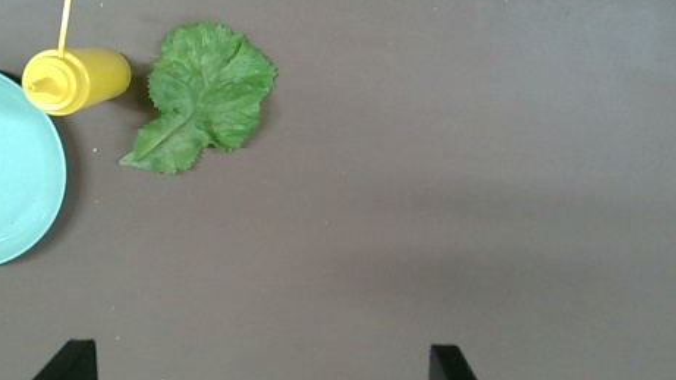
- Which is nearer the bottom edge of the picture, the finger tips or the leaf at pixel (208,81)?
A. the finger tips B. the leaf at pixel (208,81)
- A
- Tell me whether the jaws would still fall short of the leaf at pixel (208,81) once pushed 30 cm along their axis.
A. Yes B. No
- A
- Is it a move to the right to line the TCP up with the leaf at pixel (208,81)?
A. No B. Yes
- A
